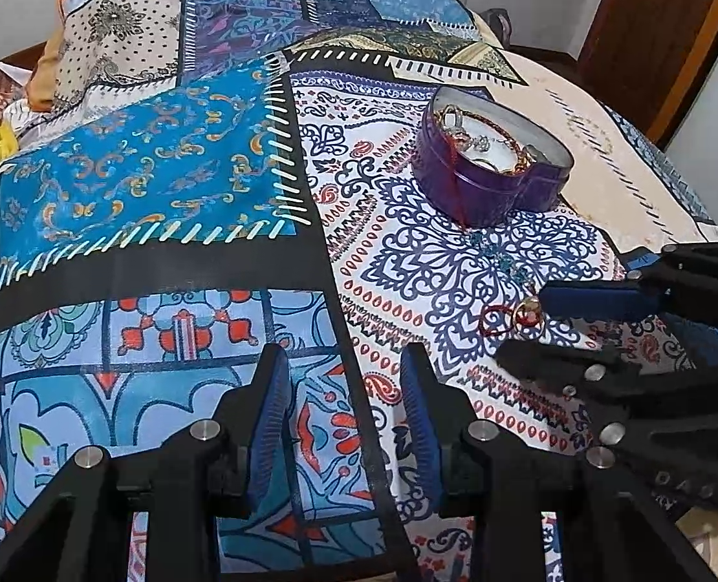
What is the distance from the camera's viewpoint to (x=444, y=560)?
10.7 cm

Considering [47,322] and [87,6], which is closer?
[47,322]

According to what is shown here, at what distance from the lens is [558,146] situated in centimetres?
21.9

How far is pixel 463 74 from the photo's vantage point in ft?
1.00

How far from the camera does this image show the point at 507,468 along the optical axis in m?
0.07

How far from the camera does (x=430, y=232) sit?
19.2 centimetres

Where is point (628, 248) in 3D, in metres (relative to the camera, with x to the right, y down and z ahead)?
(0.167, -0.022, 0.204)

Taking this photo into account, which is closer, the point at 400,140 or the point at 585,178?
the point at 400,140

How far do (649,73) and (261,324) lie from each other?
2.04 meters

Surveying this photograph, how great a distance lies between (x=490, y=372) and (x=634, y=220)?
0.19 metres

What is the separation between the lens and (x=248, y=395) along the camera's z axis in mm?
95

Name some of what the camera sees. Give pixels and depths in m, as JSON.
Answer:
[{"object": "bedspread", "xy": [190, 176], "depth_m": 0.207}, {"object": "jewelry", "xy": [507, 319], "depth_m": 0.171}]

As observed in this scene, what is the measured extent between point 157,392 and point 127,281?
0.161 feet

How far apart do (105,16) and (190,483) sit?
2.018ft

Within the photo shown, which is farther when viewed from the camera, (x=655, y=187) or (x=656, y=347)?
(x=655, y=187)

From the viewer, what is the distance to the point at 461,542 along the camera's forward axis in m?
0.11

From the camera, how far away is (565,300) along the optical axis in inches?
6.53

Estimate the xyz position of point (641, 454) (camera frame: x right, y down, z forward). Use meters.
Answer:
(0.074, 0.045, 0.079)
